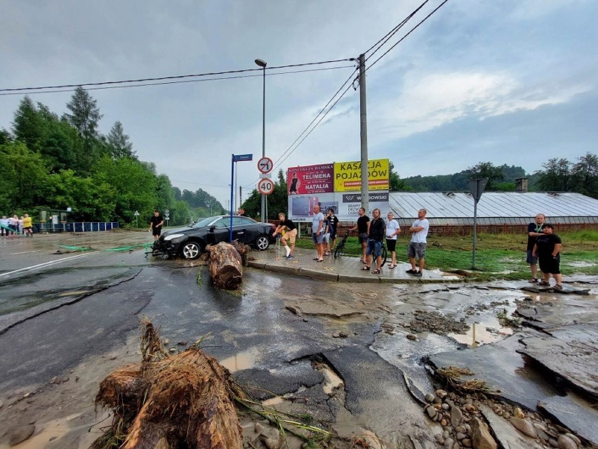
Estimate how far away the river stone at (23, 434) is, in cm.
188.1
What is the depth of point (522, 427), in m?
1.95
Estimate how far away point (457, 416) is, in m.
2.07
